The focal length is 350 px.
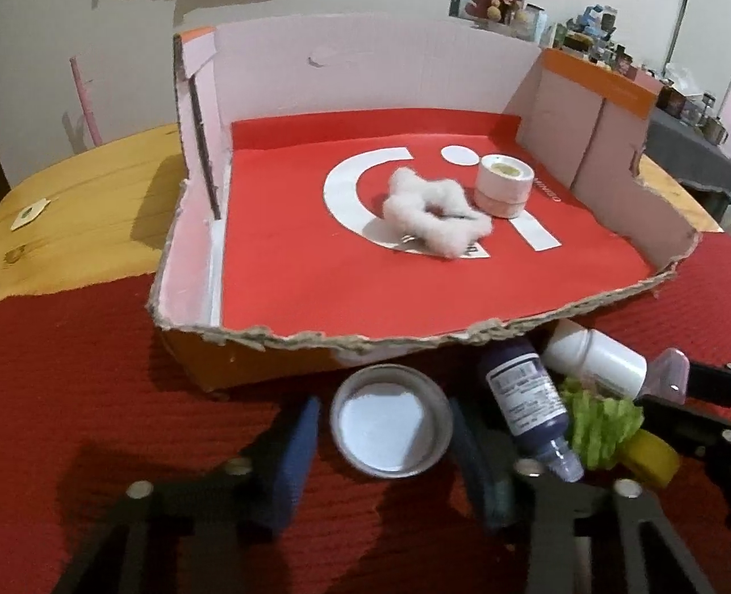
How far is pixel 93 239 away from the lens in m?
0.189

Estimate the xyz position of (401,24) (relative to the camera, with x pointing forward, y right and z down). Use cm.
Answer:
(20.3, 2.4, -20.8)

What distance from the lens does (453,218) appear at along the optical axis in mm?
180

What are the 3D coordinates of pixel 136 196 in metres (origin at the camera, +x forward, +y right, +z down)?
(0.223, -0.182, -0.081)

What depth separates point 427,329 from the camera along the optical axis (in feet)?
0.463

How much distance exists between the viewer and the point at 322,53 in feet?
0.687

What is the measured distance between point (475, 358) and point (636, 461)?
0.274 feet

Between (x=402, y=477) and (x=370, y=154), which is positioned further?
(x=370, y=154)

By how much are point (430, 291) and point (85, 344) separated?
0.574 feet

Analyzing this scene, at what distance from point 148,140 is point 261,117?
17.4 cm

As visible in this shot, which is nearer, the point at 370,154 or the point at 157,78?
the point at 370,154

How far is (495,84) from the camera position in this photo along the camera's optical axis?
249 mm

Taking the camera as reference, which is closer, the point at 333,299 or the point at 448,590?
the point at 448,590

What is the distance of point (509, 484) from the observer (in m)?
0.068

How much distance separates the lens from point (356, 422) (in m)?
0.116

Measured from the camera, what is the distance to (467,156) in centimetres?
26.1

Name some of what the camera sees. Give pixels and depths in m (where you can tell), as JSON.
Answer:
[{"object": "small round white jar", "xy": [503, 184], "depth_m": 0.189}, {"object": "shallow round tin", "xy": [391, 426], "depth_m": 0.117}, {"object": "wooden table", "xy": [82, 192]}, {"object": "white bottle", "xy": [596, 356], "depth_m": 0.118}, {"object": "white fluffy scrunchie", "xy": [437, 212]}, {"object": "torn cardboard box", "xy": [598, 107], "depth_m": 0.192}]

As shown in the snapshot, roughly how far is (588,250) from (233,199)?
22.7 centimetres
